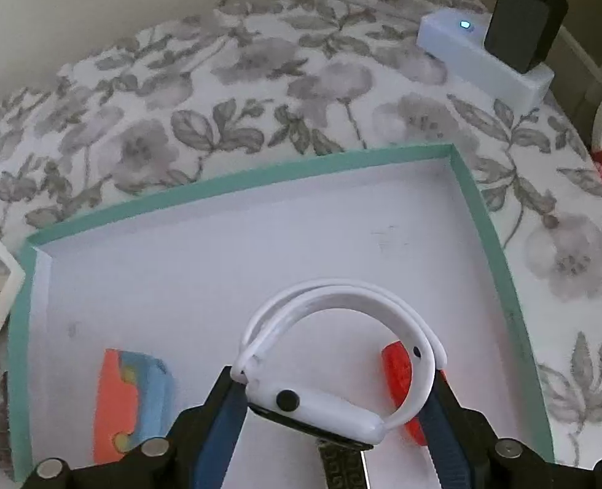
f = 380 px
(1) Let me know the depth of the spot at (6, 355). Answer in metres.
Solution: approx. 0.216 m
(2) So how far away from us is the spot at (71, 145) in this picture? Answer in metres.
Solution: approx. 0.296 m
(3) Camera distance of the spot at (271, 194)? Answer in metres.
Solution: approx. 0.229 m
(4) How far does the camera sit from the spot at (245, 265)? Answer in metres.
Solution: approx. 0.218 m
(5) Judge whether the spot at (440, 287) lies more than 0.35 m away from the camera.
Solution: no
